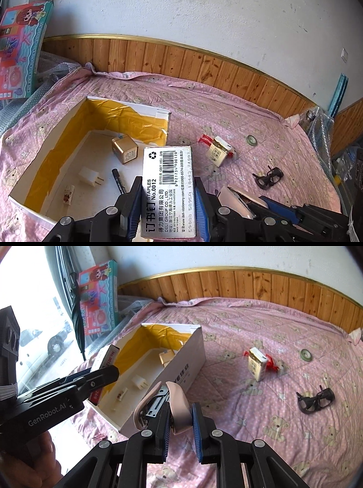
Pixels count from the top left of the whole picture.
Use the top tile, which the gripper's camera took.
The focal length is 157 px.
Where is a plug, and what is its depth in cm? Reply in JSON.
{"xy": [90, 177], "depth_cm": 30.3}
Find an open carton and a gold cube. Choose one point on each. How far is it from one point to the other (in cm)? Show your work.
Open carton: at (127, 110), depth ≈ 37.4 cm
Gold cube: at (125, 149), depth ≈ 35.0 cm
Gap in the image plane ≈ 9.6 cm
Depth gap = 37.4 - 35.0 = 2.4 cm
Straight-line distance = √(gap in the image plane² + depth gap²) = √(9.6² + 2.4²) = 9.9 cm
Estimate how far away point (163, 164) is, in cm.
11.3
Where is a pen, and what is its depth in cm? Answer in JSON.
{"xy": [119, 181], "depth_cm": 32.6}
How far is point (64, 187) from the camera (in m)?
0.280
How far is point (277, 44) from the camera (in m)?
0.540
